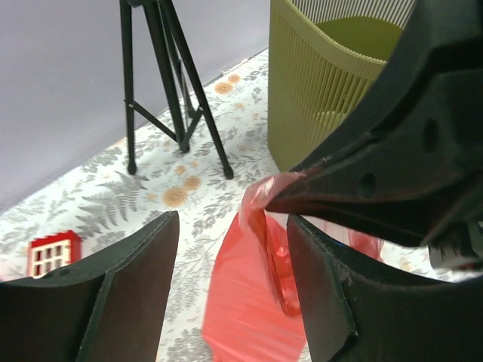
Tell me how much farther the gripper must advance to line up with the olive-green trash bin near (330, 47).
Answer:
18.3 centimetres
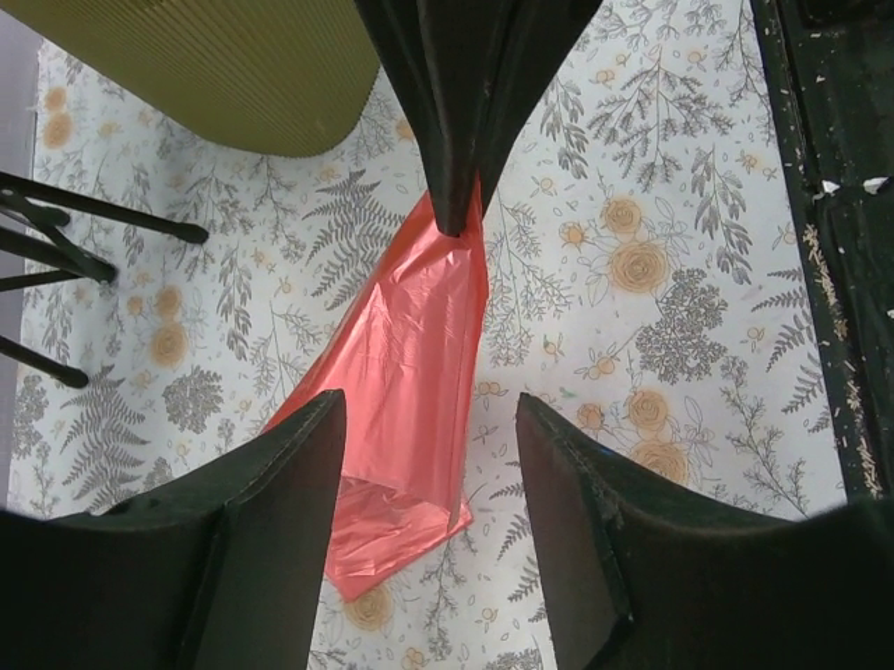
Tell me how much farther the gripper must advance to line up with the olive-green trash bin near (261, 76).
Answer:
30.7 centimetres
